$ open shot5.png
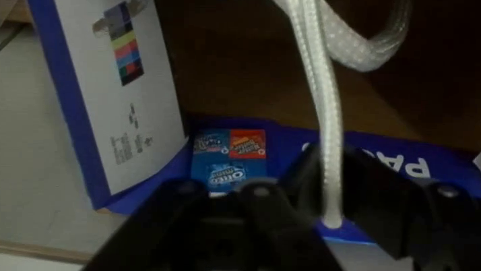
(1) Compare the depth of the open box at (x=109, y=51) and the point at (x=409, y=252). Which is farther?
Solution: open box at (x=109, y=51)
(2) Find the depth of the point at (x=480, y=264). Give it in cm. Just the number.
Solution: 9.4
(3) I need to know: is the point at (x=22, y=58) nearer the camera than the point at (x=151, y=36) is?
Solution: no
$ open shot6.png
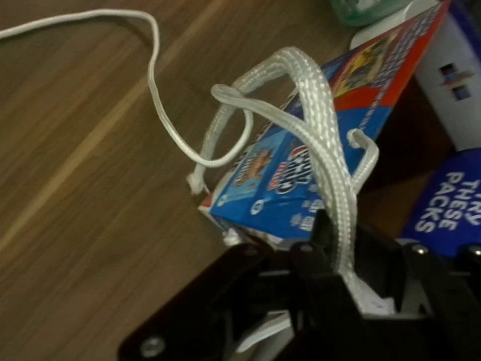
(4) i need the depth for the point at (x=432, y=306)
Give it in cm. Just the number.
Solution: 8.7
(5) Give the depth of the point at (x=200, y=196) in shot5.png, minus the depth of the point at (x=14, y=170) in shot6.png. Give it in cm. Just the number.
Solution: -25.7
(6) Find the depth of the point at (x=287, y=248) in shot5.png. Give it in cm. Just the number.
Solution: 9.8
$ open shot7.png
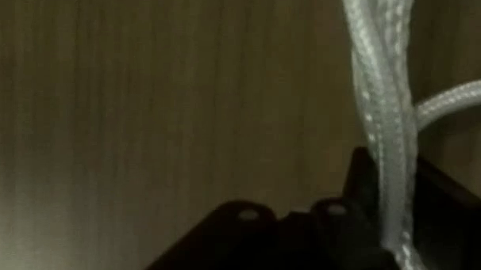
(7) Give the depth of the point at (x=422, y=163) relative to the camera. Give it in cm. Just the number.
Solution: 15.7
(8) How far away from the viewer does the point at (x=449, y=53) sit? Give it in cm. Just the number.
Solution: 17.0
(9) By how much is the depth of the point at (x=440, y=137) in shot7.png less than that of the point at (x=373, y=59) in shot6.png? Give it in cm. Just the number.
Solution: 15.4
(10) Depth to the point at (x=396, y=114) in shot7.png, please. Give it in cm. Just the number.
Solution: 15.1
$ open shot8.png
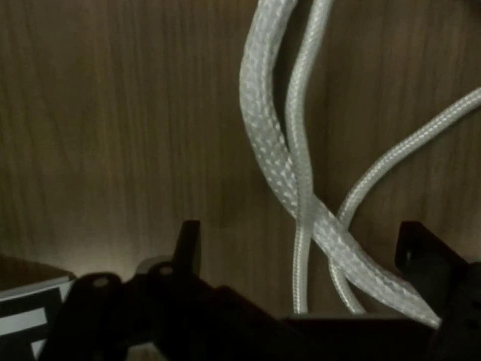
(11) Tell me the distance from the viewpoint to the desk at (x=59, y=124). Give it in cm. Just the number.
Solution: 16.6
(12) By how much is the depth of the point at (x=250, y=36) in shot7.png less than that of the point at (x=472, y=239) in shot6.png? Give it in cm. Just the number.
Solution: 15.2
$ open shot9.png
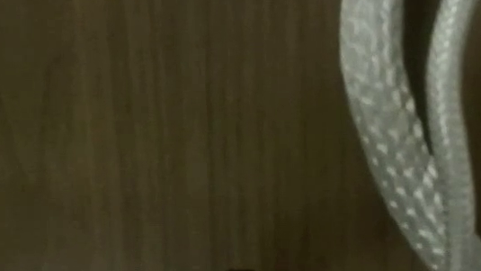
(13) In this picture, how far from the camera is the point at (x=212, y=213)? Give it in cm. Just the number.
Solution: 16.5
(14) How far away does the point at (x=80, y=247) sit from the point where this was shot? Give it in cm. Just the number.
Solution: 17.3
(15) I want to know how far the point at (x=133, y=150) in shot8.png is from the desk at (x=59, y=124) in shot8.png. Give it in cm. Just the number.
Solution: 3.6
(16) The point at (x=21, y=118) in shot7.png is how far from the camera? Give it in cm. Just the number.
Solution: 18.5
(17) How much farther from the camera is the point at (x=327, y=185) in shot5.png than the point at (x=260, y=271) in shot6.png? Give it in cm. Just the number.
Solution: 4.4
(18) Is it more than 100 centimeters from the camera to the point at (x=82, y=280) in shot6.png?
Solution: no
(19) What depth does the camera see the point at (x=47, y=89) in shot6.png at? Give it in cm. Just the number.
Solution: 38.8
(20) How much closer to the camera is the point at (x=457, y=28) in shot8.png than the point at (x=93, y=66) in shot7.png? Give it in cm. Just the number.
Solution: 2.9
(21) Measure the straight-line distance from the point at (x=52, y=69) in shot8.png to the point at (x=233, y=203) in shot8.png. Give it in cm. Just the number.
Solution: 10.1
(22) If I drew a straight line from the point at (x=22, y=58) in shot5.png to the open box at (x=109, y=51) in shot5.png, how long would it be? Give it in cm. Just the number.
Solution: 26.0
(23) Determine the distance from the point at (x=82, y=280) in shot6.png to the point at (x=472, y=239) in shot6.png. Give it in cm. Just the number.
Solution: 39.7
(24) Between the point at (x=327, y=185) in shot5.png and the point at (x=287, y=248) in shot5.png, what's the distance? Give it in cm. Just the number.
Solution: 6.3
